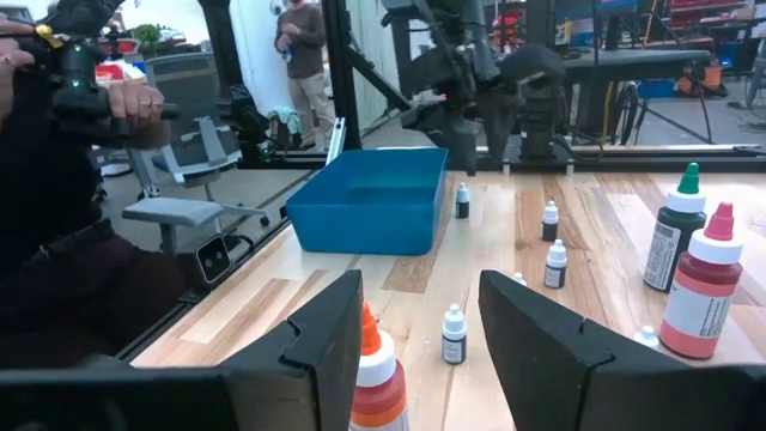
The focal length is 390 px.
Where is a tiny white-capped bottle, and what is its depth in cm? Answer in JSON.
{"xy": [453, 327], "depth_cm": 30.0}
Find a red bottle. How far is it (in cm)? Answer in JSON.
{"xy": [709, 269], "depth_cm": 26.4}
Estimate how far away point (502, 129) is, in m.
0.411
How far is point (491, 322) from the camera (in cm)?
9.5
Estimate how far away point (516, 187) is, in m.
0.636
